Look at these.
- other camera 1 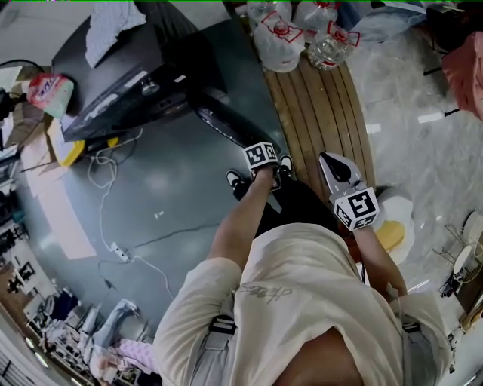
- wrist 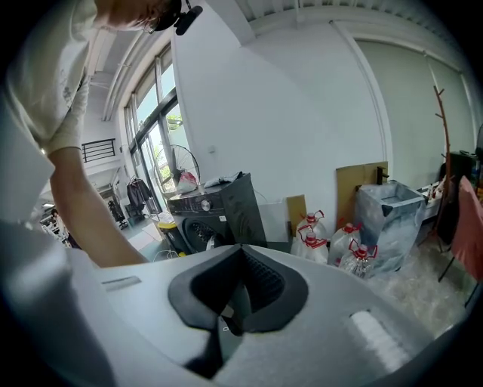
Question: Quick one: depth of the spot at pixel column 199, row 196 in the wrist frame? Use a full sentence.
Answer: Seen from the camera, the spot at pixel column 199, row 196 in the wrist frame lies at a depth of 0.615 m.

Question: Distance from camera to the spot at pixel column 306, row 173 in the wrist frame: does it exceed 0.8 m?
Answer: Yes.

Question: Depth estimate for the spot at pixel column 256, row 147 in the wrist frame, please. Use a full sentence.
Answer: The picture puts the spot at pixel column 256, row 147 in the wrist frame at a depth of 1.138 m.

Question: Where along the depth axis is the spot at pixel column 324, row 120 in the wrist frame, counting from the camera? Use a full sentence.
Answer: By my estimate, the spot at pixel column 324, row 120 in the wrist frame is 0.817 m from the camera.

